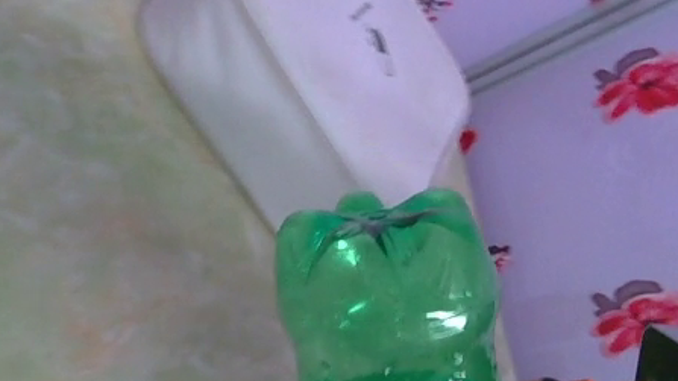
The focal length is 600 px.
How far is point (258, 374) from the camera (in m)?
0.375
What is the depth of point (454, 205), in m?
0.171
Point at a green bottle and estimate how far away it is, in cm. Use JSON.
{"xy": [389, 290], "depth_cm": 15.2}
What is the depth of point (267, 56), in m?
0.358
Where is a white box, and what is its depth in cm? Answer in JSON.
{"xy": [291, 40], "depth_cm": 36.2}
